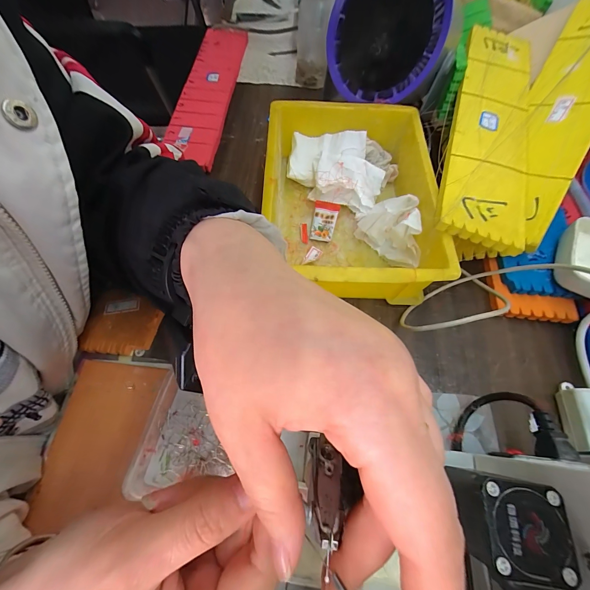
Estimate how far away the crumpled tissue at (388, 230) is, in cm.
32.1
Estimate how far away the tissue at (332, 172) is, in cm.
35.8
